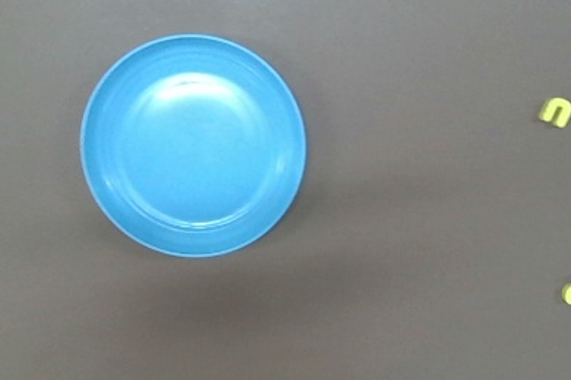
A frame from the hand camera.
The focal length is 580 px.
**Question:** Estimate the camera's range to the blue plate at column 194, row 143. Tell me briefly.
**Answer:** 52 centimeters, roughly.

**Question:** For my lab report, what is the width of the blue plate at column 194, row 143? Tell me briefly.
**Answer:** roughly 20 centimeters

